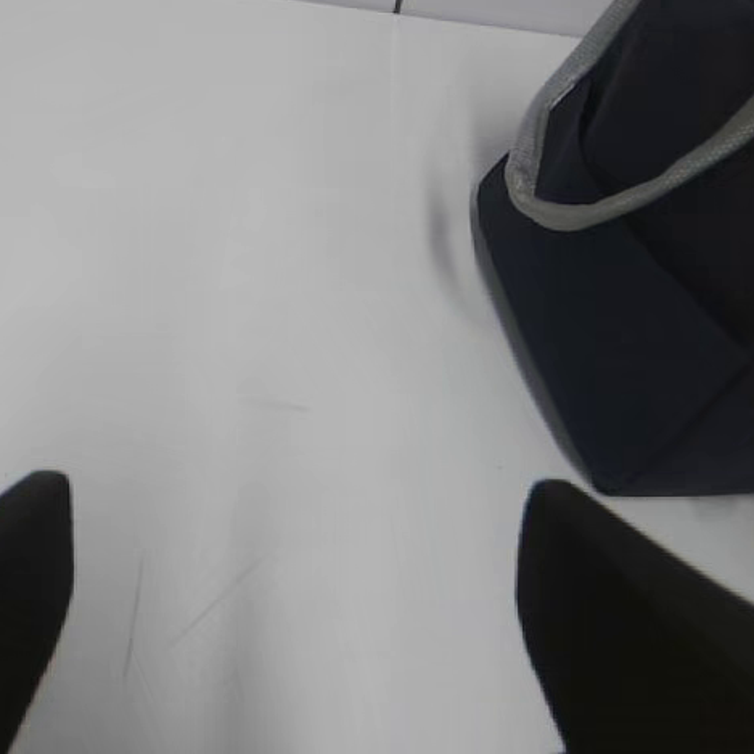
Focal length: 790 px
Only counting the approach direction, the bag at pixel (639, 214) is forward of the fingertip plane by 263 mm.
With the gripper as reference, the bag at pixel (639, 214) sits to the right.
